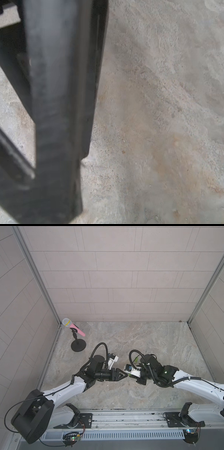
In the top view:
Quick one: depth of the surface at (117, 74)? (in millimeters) Approximately 269 mm
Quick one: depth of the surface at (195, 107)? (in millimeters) Approximately 279 mm
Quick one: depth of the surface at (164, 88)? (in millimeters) Approximately 278 mm
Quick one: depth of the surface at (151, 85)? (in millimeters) Approximately 276 mm
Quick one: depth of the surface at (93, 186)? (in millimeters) Approximately 212 mm
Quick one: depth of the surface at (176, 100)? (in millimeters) Approximately 276 mm
